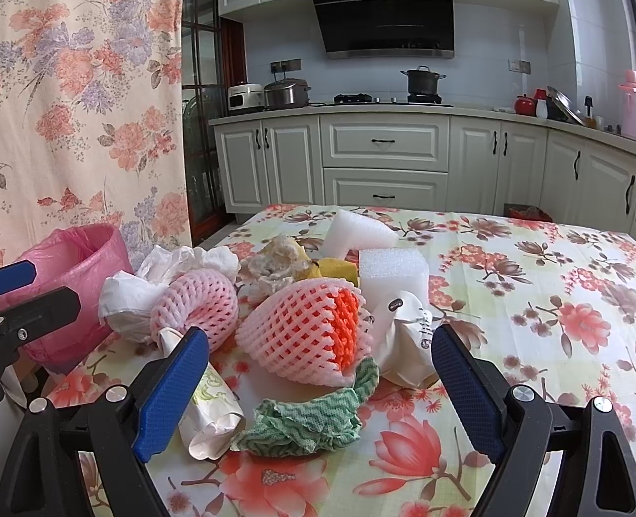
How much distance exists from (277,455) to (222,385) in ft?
0.22

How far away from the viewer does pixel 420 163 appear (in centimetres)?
159.6

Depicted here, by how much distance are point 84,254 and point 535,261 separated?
2.425 ft

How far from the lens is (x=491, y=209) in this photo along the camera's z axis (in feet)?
5.13

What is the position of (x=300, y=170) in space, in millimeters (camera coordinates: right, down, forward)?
(-105, -539, 1854)

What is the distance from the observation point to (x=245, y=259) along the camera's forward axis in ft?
1.45

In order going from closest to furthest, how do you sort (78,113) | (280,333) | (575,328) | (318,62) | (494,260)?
(280,333) < (575,328) < (494,260) < (78,113) < (318,62)

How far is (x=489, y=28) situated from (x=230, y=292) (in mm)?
2351

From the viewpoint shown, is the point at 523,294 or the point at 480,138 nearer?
the point at 523,294

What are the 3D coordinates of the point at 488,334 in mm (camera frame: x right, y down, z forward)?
(165, 75, 261)

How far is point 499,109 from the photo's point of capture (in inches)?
65.78

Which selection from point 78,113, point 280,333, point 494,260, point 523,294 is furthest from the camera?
point 78,113

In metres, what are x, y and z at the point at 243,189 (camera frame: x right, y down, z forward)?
(-0.513, -0.473, 2.048)

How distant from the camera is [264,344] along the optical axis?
0.23 metres

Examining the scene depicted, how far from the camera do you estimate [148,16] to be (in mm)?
497

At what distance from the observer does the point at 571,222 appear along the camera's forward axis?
1.05 meters

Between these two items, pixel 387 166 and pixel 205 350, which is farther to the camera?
pixel 387 166

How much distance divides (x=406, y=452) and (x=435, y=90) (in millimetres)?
1933

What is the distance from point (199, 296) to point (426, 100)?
1.82 meters

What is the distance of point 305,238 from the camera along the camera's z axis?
48.4 centimetres

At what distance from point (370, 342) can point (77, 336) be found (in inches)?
13.80

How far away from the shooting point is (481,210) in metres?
1.59

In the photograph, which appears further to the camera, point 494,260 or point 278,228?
point 278,228
